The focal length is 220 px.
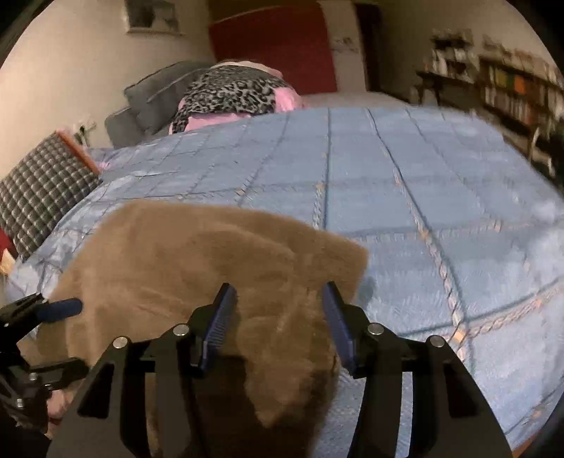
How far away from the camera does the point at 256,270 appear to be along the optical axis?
5.57 inches

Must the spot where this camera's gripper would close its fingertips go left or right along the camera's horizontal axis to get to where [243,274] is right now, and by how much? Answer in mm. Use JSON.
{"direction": "left", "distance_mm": 25}

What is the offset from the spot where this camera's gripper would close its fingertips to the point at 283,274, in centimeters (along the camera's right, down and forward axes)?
(0.2, -0.9, 1.0)

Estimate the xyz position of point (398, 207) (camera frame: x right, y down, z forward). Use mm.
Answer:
(163, -35, 262)

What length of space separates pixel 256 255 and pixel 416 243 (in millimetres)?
178

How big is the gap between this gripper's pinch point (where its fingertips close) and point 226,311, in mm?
42

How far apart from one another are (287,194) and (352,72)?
151.85 inches

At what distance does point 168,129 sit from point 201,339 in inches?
64.55

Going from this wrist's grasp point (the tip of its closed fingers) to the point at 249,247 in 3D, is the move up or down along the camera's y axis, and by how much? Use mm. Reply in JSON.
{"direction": "up", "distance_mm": 26}

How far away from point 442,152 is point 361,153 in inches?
8.18

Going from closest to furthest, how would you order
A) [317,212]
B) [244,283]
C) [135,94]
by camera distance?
[244,283] → [317,212] → [135,94]

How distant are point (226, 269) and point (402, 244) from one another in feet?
0.602

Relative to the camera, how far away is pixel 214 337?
7.6cm

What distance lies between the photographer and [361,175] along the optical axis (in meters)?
0.344

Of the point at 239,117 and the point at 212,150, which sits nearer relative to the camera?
the point at 212,150

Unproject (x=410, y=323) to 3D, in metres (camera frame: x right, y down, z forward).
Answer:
(0.106, 0.073, 0.139)

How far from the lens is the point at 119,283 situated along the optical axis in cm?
14.0

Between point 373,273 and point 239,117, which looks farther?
point 239,117

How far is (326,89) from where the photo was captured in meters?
2.818

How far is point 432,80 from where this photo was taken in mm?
2021

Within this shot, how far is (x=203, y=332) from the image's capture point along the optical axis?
7.2 centimetres

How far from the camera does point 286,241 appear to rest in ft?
0.504

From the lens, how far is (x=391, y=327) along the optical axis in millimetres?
143

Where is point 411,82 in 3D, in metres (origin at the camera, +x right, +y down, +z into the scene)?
(2.285, -2.600, 2.533)

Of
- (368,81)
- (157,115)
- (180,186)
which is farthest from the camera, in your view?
(368,81)

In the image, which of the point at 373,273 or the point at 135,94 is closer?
the point at 373,273

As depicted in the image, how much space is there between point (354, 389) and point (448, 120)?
771mm
